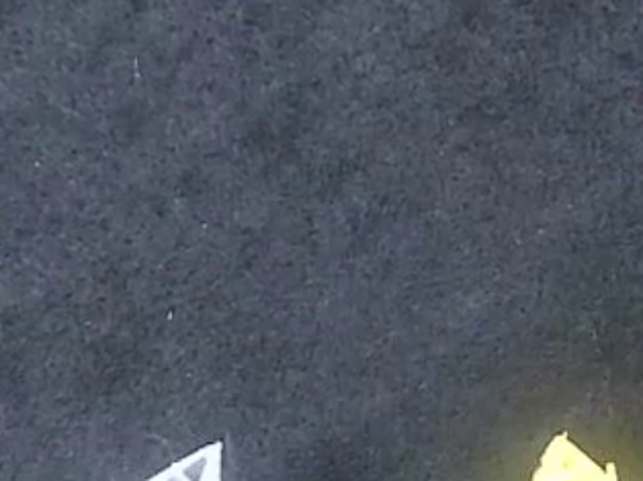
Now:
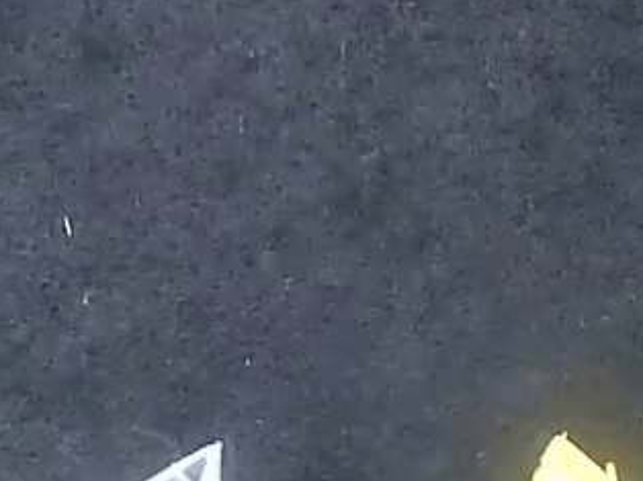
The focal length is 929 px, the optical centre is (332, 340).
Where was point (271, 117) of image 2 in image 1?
[167, 58]
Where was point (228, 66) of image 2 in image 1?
[116, 10]
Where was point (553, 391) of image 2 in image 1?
[492, 313]
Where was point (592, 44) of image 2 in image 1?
out of view
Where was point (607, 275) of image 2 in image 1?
[537, 186]
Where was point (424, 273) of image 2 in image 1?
[346, 204]
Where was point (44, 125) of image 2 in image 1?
out of view
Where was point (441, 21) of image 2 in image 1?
out of view
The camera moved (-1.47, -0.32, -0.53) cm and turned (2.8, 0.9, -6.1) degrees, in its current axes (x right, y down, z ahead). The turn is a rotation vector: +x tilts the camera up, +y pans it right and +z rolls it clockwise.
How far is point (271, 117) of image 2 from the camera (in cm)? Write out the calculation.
Match in image 1: (167, 58)
Lens distortion: small
Corrected for the turn = (167, 58) rotated by (-2.8, -0.9, 6.1) degrees = (183, 90)
Disparity in x = 183 - 271 = -88 px
Pixels from centre = 183 - 332 = -149 px
Depth = (focal length × move right - pixels from centre × move ahead) / disparity = (929 × (-1.47) - (-149) × (-0.53)) / (-88) = (-1365.63 - 78.97) / (-88) = -1444.6 / (-88) = 16.4 cm
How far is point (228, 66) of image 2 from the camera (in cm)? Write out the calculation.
Match in image 1: (116, 10)
Lens distortion: small
Corrected for the turn = (116, 10) rotated by (-2.8, -0.9, 6.1) degrees = (138, 38)
Disparity in x = 138 - 228 = -90 px
Pixels from centre = 138 - 332 = -194 px
Depth = (focal length × move right - pixels from centre × move ahead) / disparity = (929 × (-1.47) - (-194) × (-0.53)) / (-90) = (-1365.63 - 102.82) / (-90) = -1468.45 / (-90) = 16.3 cm
